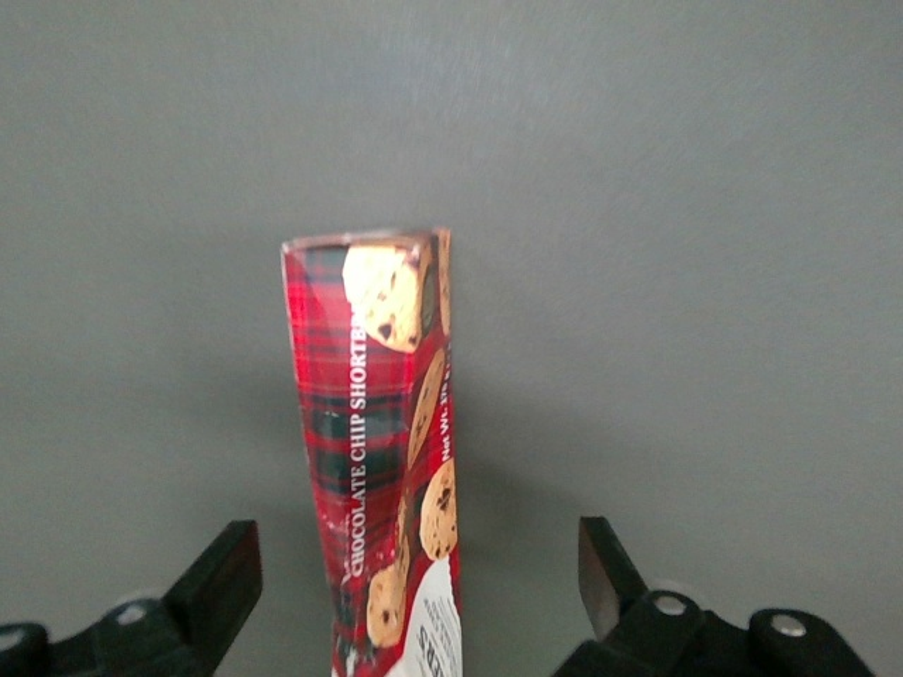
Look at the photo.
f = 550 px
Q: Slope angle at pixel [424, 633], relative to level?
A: 76 deg.
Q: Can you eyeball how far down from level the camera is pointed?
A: 78 deg.
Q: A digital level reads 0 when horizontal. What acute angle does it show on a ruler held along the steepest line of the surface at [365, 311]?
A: 12 deg.
